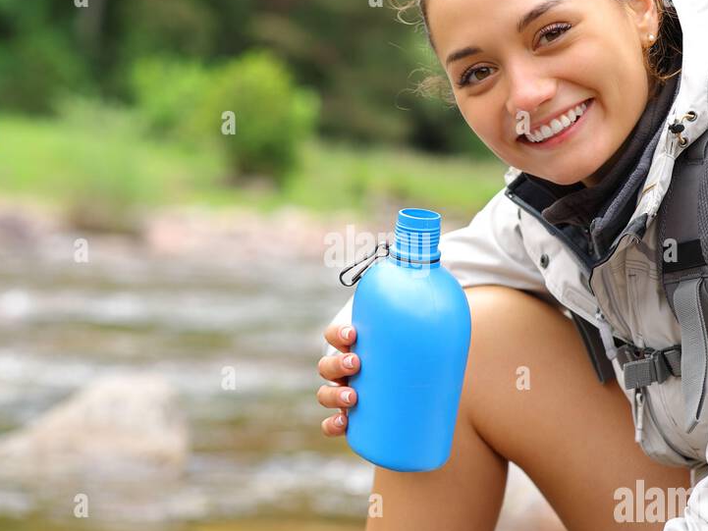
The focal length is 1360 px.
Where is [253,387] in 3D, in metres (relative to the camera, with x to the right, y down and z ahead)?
(-0.47, 0.57, 6.39)

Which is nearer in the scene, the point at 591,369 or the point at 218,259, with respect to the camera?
the point at 591,369

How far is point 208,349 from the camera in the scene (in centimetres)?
735

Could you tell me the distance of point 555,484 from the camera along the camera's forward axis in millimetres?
1998

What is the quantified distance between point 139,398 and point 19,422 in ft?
3.01

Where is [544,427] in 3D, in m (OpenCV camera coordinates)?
(0.27, 0.23, 1.94)

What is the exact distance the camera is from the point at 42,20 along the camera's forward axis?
72.4 feet

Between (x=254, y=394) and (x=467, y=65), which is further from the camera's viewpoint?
(x=254, y=394)

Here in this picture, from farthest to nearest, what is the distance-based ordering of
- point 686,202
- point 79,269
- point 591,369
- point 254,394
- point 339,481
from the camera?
point 79,269 → point 254,394 → point 339,481 → point 591,369 → point 686,202

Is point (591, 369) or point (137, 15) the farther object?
point (137, 15)

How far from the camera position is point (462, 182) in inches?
688

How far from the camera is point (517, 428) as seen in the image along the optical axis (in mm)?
1954

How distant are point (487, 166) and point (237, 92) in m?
5.20

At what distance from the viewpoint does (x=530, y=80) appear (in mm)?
1699

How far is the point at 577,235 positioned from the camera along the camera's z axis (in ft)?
6.01

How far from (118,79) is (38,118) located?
225cm

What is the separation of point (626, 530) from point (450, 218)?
13.5 metres

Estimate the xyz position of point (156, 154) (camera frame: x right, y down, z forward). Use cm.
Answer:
(-232, -130, 1604)

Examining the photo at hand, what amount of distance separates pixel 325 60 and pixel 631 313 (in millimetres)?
20656

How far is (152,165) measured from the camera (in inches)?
599

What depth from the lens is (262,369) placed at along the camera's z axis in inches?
270

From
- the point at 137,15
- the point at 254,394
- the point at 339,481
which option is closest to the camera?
the point at 339,481

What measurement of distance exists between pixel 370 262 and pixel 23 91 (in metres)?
19.1
